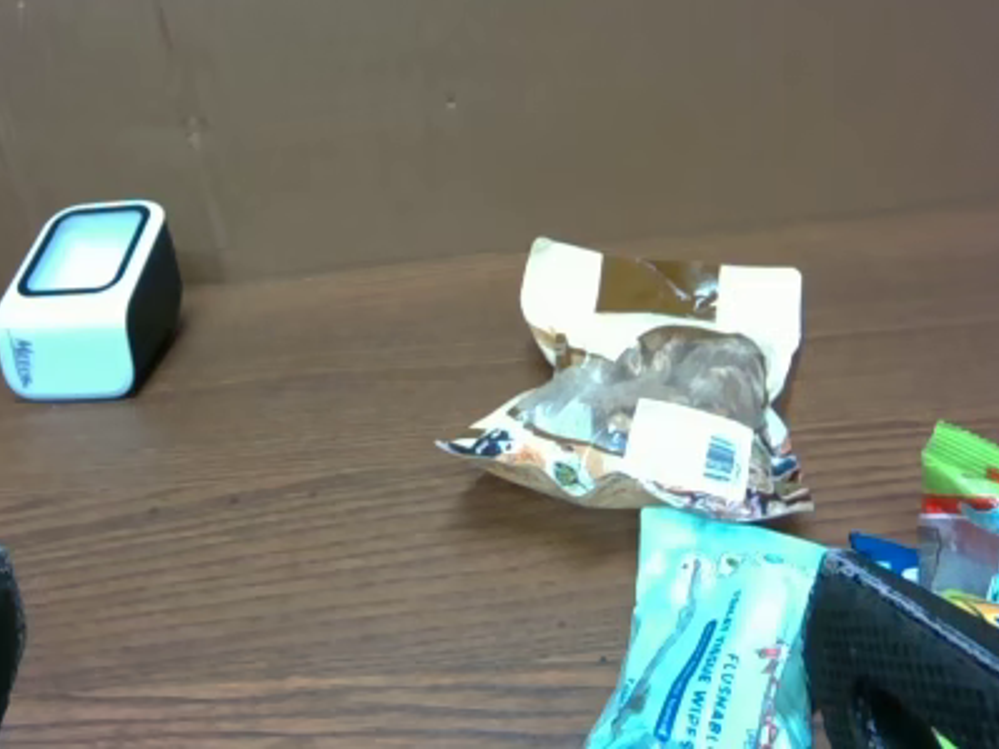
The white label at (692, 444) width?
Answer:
The white label at (692, 444): about 0.048m.
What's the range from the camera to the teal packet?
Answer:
It's about 0.244m away.
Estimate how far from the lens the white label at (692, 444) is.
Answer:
The white label at (692, 444) sits about 0.344m away.
